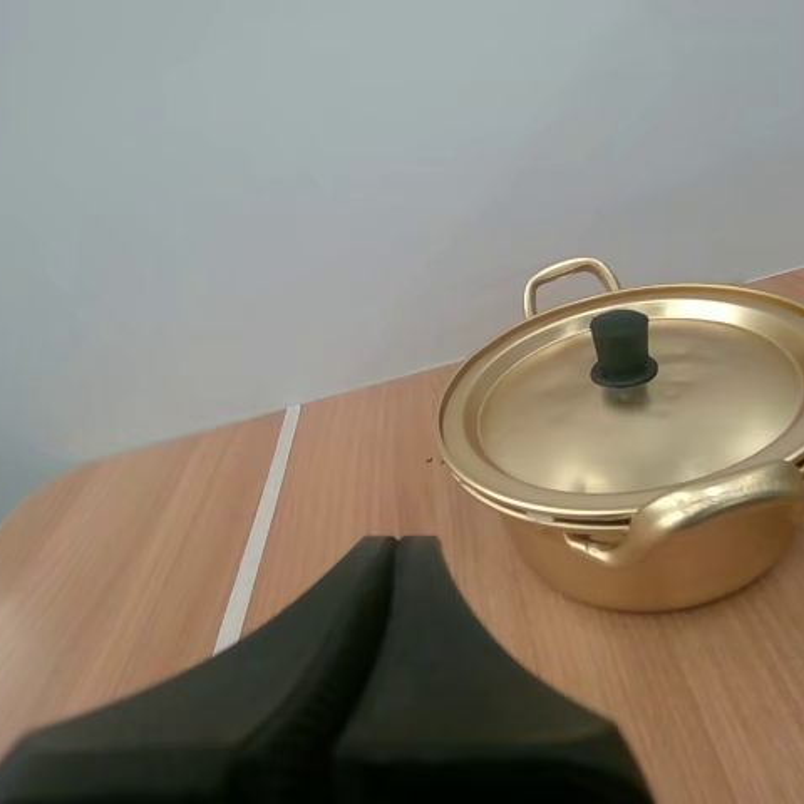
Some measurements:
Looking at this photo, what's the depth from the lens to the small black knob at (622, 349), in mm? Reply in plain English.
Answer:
In camera coordinates, the small black knob at (622, 349) has a depth of 259 millimetres.
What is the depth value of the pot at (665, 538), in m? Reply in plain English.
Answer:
The camera sees the pot at (665, 538) at a depth of 0.191 metres.
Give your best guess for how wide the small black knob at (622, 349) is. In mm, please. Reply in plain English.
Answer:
The width of the small black knob at (622, 349) is 20 millimetres.
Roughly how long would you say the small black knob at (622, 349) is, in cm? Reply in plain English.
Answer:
Tip to tip, the small black knob at (622, 349) measures about 3.2 centimetres.
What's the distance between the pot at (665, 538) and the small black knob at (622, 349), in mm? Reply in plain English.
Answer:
The small black knob at (622, 349) lies at a distance from the pot at (665, 538) of about 91 millimetres.
